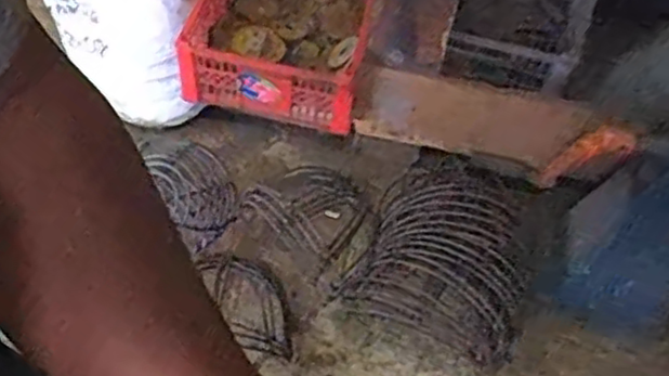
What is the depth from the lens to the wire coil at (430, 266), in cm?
126.0
